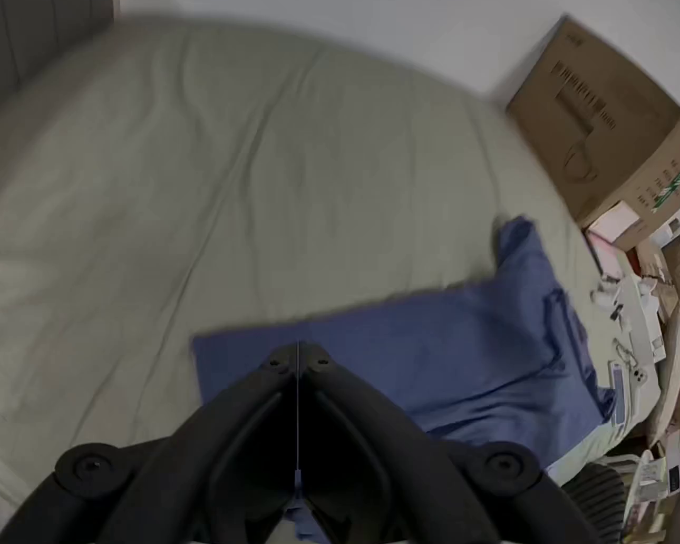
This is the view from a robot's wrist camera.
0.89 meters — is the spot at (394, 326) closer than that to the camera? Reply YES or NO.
YES
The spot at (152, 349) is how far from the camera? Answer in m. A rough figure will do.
roughly 0.25 meters
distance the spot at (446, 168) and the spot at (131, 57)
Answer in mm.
roughly 741 millimeters
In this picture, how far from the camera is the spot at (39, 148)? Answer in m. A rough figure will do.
roughly 0.27 meters
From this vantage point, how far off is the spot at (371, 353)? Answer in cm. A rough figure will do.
roughly 34 centimeters
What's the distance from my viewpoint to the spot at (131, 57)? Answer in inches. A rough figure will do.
roughly 17 inches
